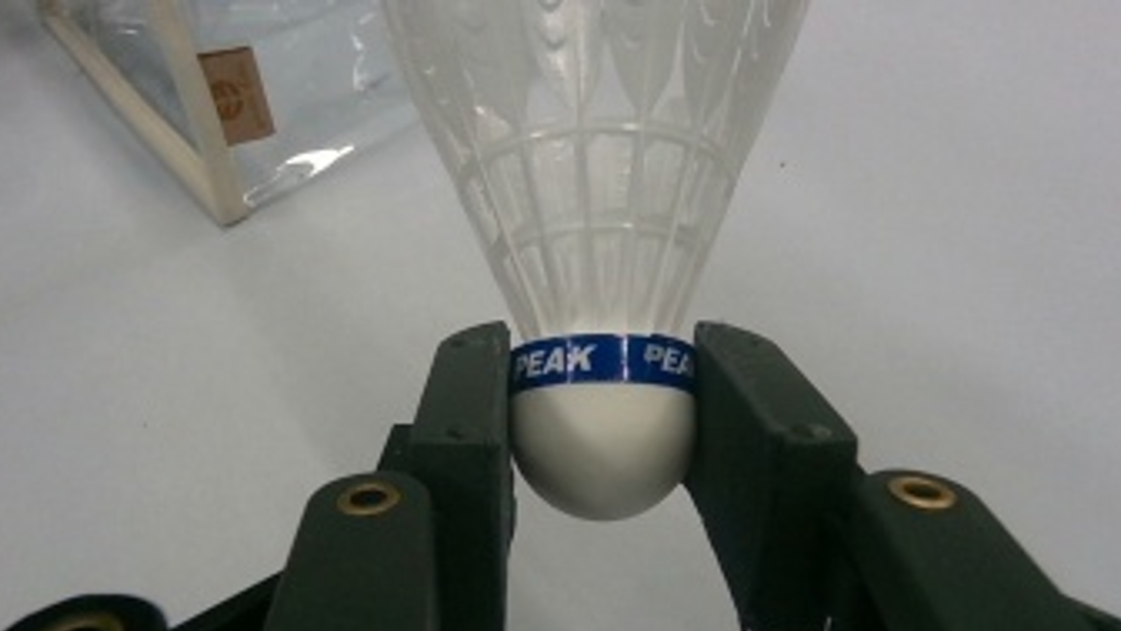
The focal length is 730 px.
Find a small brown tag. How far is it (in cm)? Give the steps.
Position in the image: (235, 95)
Endpoints: (224, 51), (249, 137)
Size in the image = sqrt((249 - 224)**2 + (137 - 51)**2) = 90 px
Physical size ~ 2.8 cm
Depth = focal length * physical size / size in the image = 730 * 2.8 / 90 = 22.7 cm
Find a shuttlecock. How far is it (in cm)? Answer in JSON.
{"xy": [602, 235], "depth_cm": 9.7}
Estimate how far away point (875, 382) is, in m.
0.21
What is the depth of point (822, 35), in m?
0.31
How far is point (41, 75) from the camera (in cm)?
33.8
